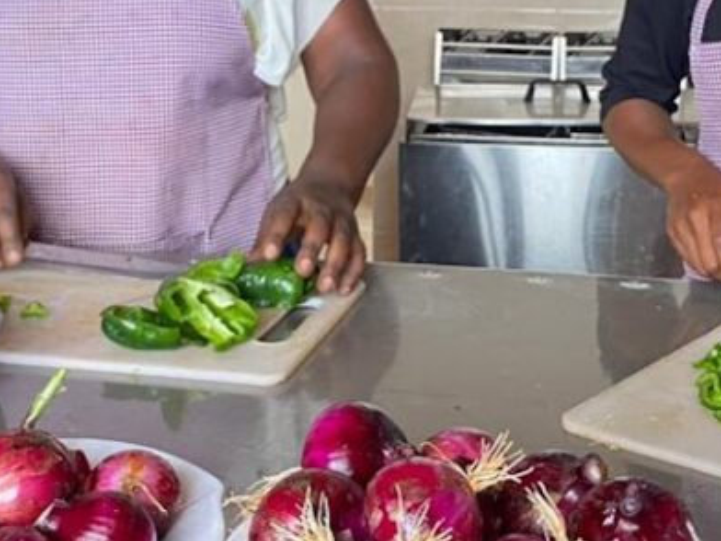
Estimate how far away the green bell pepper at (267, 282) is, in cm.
155.6
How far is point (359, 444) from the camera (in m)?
1.018
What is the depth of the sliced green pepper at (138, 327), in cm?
143.9
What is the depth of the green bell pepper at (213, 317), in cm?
147.4
